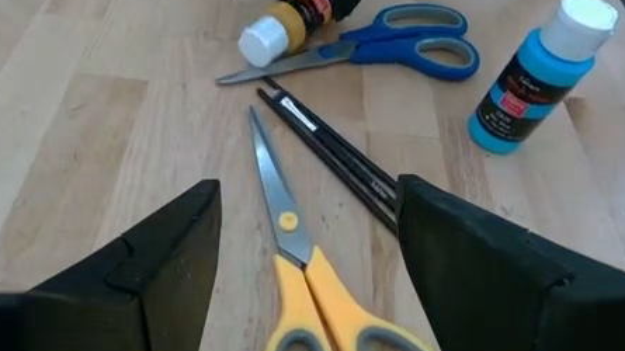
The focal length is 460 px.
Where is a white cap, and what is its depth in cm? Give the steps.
Location: (579, 30)
Opposite edges: (556, 12), (602, 43)
Span in pixels = √((602 − 556)² + (43 − 12)²) = 55 px
Real span ≈ 2.4 cm
Depth = focal length × real span / span in pixels = 460 × 2.4 / 55 = 20.1 cm
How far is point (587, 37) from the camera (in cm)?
20.8
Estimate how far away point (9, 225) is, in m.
0.227
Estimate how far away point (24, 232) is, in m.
0.226
